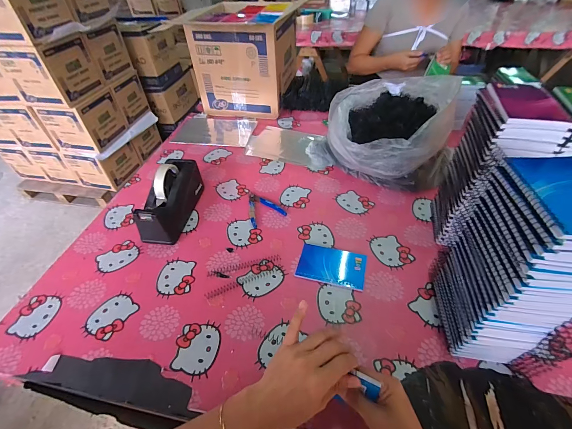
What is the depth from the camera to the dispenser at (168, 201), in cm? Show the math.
Edge pixels: (192, 159), (146, 242)
Actual span across the line of sight ≈ 21.5 cm
Apparent span = √((192 - 146)² + (242 - 159)²) = 95 px
Focal length ≈ 280 px
Distance from the camera = focal length · actual span / apparent span = 280 · 21.5 / 95 = 63.4 cm
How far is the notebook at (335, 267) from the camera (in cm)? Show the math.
Edge pixels: (299, 259), (365, 274)
Actual span across the line of sight ≈ 13.4 cm
Apparent span = √((365 - 299)² + (274 - 259)²) = 68 px
Distance from the camera = focal length · actual span / apparent span = 280 · 13.4 / 68 = 55.2 cm
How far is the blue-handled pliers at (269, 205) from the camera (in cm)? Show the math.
Edge pixels: (249, 213), (287, 213)
Actual span across the line of sight ≈ 9.2 cm
Apparent span = 287 - 249 = 38 px
Distance from the camera = focal length · actual span / apparent span = 280 · 9.2 / 38 = 67.8 cm
